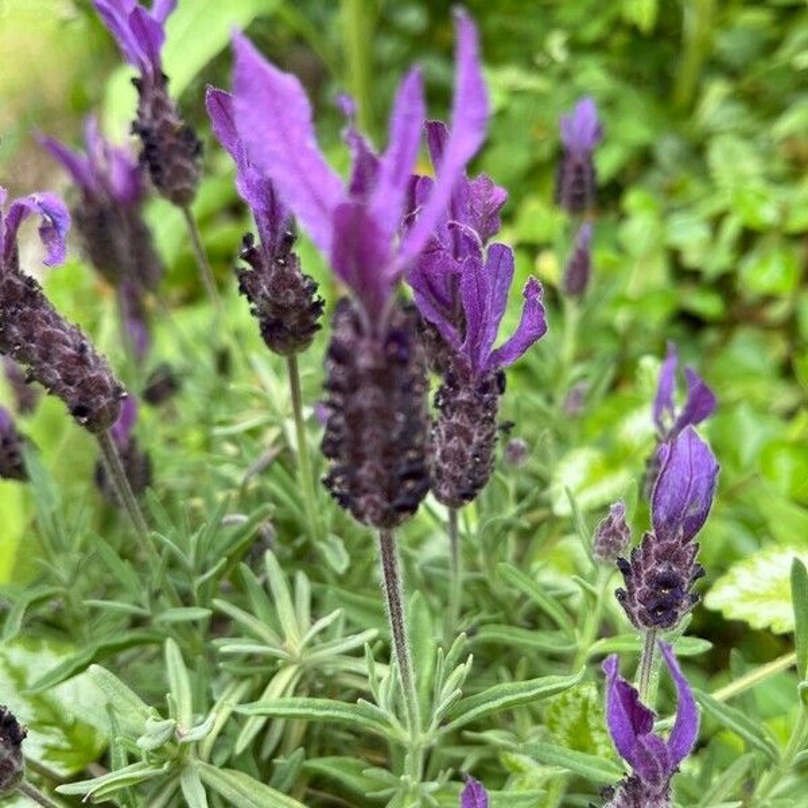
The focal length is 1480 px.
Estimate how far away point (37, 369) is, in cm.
21.1
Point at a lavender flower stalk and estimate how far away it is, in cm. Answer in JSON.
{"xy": [369, 272], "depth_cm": 15.0}
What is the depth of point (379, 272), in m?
0.150
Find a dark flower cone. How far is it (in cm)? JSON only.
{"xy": [376, 416], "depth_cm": 16.1}
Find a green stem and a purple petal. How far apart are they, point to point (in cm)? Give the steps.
Green stem: at (400, 638), depth: about 19.0 cm
Purple petal: at (459, 135), depth: about 14.7 cm
Difference in the image plane: about 5.7 cm
Depth difference = 19.0 - 14.7 = 4.3 cm
Total distance = sqrt(difference in the image plane^2 + depth difference^2) = sqrt(5.7^2 + 4.3^2) = 7.1 cm
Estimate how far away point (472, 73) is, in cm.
14.4
